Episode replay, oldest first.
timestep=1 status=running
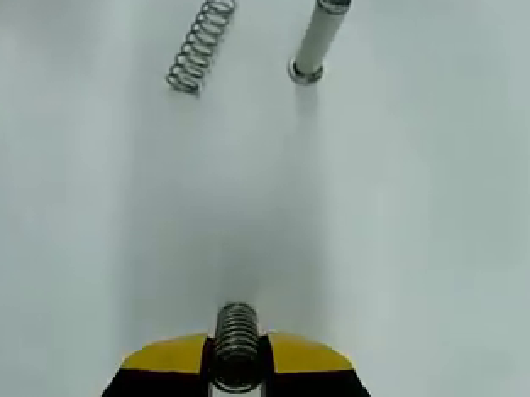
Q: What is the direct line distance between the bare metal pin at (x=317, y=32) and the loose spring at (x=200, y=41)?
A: Estimated: 6.2 cm.
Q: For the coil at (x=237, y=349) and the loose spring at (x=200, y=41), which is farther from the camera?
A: The loose spring, it's more distant.
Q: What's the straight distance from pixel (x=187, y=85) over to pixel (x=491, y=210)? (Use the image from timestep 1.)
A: Roughly 16.6 cm in a straight line.
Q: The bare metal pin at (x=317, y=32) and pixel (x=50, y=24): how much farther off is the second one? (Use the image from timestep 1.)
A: Depth difference is 3.1 cm.
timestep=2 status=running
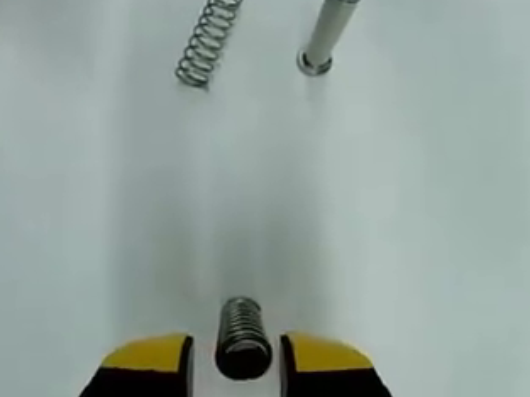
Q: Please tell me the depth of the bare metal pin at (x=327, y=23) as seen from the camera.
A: The camera is 12.2 cm from the bare metal pin at (x=327, y=23).
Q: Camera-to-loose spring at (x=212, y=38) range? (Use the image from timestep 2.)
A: Looks like 15.6 cm.
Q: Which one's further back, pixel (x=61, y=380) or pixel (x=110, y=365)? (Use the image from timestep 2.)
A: That would be pixel (x=61, y=380).
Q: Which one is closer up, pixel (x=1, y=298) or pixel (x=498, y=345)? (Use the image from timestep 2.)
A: That would be pixel (x=1, y=298).
